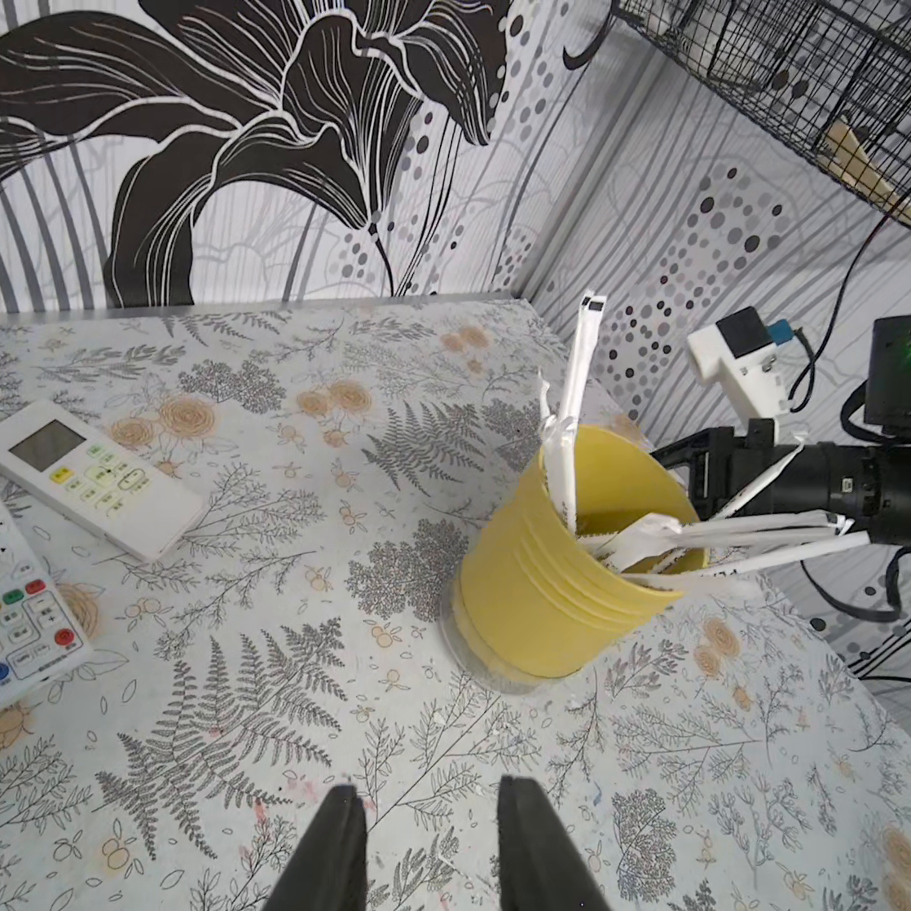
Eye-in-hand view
Q: Identify whether the long white remote at pixel (17, 636) is left or right of the gripper in the image.
A: left
Q: What is the forward (approach-axis) distance from the jaw tips to the yellow cup at pixel (539, 605) in mm?
A: 198
Q: The yellow cup at pixel (539, 605) is on the left or the right of the end effector?
A: right
